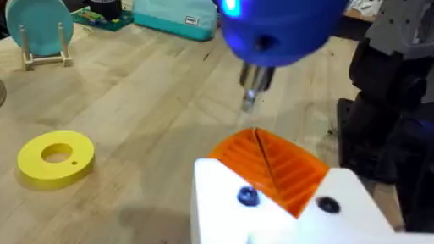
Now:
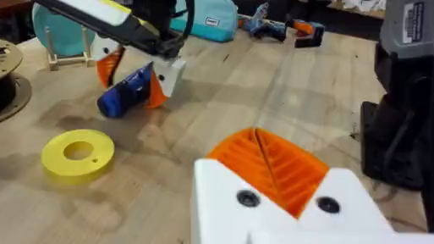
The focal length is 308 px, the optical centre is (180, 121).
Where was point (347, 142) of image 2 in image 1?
[325, 139]
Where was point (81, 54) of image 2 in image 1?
[58, 54]
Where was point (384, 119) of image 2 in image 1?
[361, 116]
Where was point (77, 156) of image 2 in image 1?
[55, 158]
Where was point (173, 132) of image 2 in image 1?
[153, 133]
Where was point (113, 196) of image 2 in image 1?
[94, 199]
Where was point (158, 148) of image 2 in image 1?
[138, 150]
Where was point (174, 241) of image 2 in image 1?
[158, 241]
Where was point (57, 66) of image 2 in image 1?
[32, 66]
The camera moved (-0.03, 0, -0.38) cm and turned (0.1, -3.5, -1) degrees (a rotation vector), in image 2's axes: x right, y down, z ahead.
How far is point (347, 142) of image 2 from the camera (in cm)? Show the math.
In image 1: (325, 139)
Lens distortion: small
Corrected for the turn = (325, 139) rotated by (-0.1, 3.5, 1) degrees = (348, 143)
Shift in x = 348 - 347 = 1 px, too small to triangulate
Depth by eye ≈ 46.8 cm
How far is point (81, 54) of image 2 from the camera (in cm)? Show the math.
In image 1: (58, 54)
Lens distortion: small
Corrected for the turn = (58, 54) rotated by (-0.1, 3.5, 1) degrees = (80, 54)
Shift in x = 80 - 81 = -1 px, too small to triangulate
Depth by eye ≈ 64.8 cm
